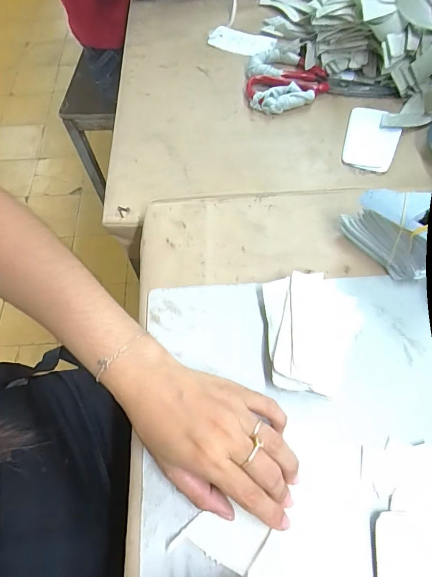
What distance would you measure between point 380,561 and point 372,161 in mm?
418

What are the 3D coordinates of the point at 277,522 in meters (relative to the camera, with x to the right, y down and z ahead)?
(0.043, 0.164, 0.264)

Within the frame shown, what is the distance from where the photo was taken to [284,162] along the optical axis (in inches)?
19.26

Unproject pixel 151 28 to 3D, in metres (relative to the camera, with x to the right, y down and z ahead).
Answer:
(-0.106, -0.422, 0.611)

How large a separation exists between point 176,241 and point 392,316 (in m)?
0.224

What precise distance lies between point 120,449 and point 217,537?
17.4cm

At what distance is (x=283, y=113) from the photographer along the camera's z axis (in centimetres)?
51.8

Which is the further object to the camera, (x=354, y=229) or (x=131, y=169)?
(x=131, y=169)

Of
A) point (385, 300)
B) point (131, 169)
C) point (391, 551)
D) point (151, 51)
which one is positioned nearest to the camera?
point (391, 551)

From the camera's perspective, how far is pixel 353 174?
468 millimetres

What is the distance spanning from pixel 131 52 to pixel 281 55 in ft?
0.776

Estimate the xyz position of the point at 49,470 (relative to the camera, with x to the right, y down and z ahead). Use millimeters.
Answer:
(-142, 155, 320)

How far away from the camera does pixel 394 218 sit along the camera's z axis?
0.324 meters

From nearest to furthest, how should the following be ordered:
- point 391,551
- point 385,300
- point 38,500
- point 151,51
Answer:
point 391,551 < point 38,500 < point 385,300 < point 151,51

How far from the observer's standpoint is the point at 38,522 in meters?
0.291

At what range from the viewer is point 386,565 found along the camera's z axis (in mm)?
265

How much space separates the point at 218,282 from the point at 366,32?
415mm

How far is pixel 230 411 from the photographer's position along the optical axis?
275mm

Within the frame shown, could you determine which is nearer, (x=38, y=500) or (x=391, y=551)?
(x=391, y=551)

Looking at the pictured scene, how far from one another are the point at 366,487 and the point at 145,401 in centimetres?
18.2

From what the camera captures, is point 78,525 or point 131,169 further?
point 131,169

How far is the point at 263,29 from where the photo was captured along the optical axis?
605 mm

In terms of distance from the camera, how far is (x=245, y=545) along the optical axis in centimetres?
27.6
